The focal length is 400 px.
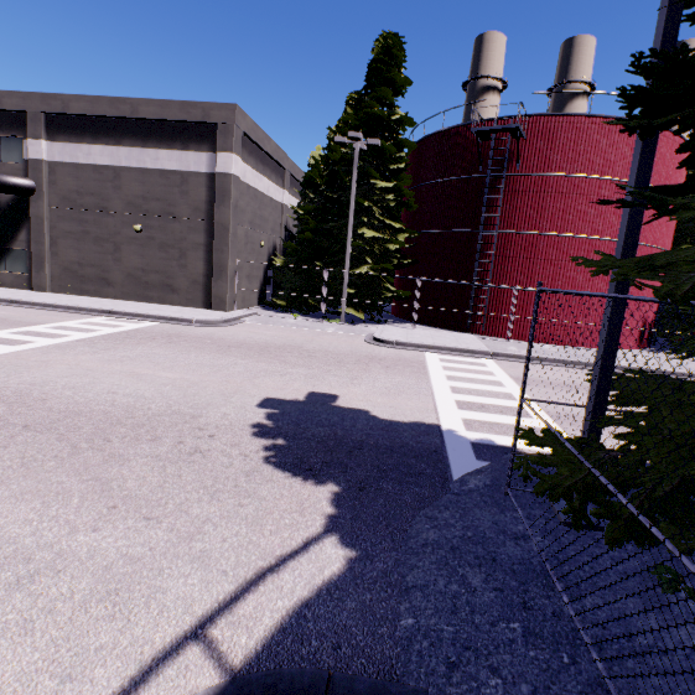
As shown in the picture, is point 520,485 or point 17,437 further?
point 17,437

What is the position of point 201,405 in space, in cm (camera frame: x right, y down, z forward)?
(-316, 125, 886)

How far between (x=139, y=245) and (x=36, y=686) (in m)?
23.5

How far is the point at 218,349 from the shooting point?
1432 centimetres

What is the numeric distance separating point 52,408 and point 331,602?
712 centimetres

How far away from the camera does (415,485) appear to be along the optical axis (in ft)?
20.4

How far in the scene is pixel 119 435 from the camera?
7.18 m

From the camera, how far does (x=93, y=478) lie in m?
5.80

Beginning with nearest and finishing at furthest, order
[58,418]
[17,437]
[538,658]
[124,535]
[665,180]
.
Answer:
1. [538,658]
2. [124,535]
3. [17,437]
4. [58,418]
5. [665,180]

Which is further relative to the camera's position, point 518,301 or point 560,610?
point 518,301

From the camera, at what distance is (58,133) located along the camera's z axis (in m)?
22.5

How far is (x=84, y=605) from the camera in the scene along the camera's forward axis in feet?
12.5

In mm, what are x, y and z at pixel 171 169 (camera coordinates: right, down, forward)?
(-9589, -9829, 21858)

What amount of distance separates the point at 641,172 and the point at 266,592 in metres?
6.23

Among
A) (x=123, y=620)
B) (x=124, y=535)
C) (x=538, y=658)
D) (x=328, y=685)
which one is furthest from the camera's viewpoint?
(x=124, y=535)

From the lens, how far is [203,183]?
21.7 meters

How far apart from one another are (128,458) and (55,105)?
24.9m

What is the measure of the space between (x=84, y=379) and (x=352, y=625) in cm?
912

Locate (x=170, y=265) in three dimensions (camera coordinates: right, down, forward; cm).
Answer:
(-1001, -470, 2287)

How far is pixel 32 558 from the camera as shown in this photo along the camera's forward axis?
431cm

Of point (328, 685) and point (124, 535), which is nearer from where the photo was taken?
point (328, 685)

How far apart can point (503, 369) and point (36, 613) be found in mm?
14342

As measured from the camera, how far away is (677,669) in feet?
11.0
